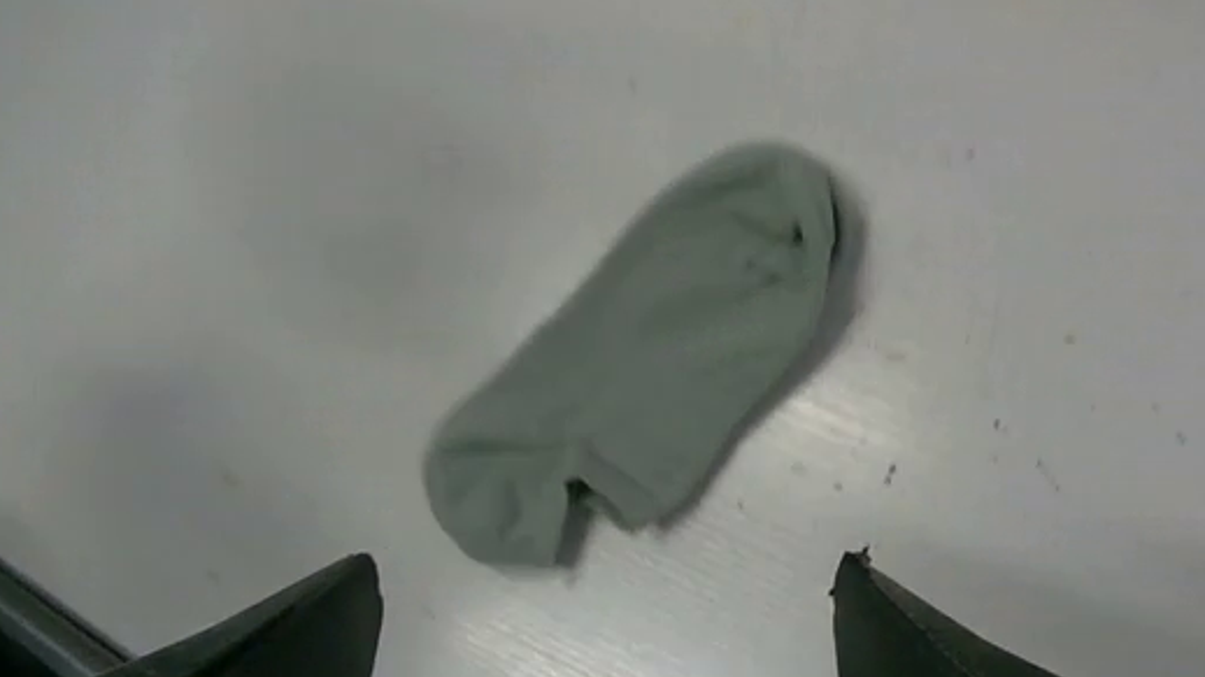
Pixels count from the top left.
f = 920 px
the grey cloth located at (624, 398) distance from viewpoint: 12.3 in
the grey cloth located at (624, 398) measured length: 6.8 in
